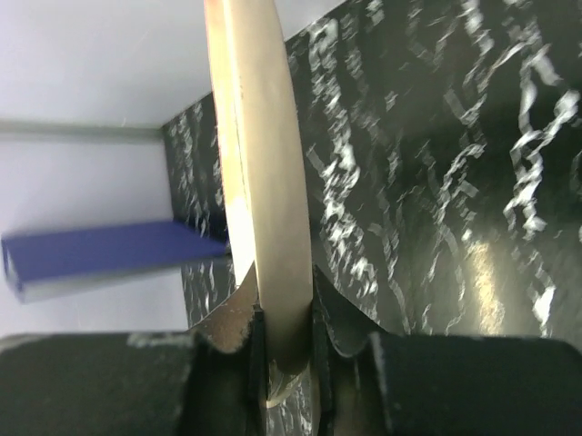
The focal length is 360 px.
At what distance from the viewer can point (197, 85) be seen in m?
0.618

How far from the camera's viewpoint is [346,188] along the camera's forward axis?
17.45 inches

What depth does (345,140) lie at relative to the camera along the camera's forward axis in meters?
0.437

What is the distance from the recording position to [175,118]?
2.504 feet

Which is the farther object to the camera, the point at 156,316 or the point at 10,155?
the point at 156,316

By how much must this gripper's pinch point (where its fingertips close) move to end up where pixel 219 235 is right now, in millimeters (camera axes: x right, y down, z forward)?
(-141, 7, 530)

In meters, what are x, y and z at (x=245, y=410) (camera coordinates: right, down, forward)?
(-0.009, 0.034, 0.064)

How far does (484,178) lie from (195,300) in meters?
0.638

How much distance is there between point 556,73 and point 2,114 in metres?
0.785

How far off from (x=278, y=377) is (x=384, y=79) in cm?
36.7

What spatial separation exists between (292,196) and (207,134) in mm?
631

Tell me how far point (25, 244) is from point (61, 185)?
0.490 feet

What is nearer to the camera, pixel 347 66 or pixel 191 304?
pixel 347 66

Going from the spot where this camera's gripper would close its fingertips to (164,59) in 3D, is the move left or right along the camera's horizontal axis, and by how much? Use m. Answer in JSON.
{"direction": "left", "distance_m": 0.183}

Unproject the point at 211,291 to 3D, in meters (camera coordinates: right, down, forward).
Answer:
(-0.170, 0.141, 0.728)

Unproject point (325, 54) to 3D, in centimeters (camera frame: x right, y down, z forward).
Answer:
(3.8, -21.1, 44.5)

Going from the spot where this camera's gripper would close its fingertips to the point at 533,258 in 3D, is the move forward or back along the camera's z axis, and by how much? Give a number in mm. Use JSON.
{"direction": "forward", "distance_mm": 153}

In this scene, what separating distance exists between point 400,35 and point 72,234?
64.2cm

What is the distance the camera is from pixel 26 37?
0.401 metres

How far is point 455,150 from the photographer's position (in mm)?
341

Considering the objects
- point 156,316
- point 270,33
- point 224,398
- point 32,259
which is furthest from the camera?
point 156,316

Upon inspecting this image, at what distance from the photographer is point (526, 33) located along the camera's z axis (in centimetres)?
28.9

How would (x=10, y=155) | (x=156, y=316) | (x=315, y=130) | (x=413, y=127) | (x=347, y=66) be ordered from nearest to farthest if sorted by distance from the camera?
1. (x=413, y=127)
2. (x=347, y=66)
3. (x=315, y=130)
4. (x=10, y=155)
5. (x=156, y=316)

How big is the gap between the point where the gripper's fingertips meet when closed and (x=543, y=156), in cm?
26.0

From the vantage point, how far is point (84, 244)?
2.034 ft

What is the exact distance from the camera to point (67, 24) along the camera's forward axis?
15.26 inches

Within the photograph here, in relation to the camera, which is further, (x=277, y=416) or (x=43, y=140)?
(x=43, y=140)
